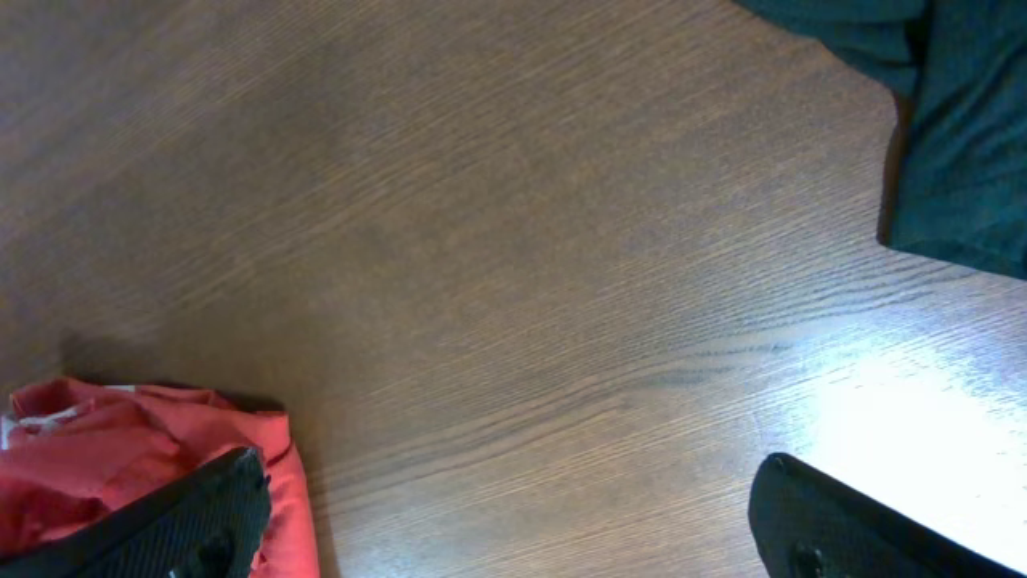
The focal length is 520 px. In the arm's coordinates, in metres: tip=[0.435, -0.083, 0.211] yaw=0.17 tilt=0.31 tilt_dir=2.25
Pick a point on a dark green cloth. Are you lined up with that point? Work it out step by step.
Dark green cloth: pixel (939, 47)
Where the gripper would land: (568, 288)
Offset right in the image ≈ 0.172 m
Offset up in the image ≈ 0.123 m
Image right, in the arm's axes = (cos(yaw), sin(yaw)) = (cos(0.17), sin(0.17)) = (0.986, 0.169)
Image up, in the arm's axes = (-sin(yaw), cos(yaw)) = (-0.169, 0.986)
Move = offset right × image right + offset up × image up = 0.172 × (0.986, 0.169) + 0.123 × (-0.169, 0.986) = (0.149, 0.150) m
Goal = tip + move = (0.435, -0.083) + (0.149, 0.150) = (0.584, 0.067) m
Distance to move = √(0.149² + 0.150²) = 0.211 m
Lined up (within 0.02 m)? 0.211 ≥ 0.02, so no
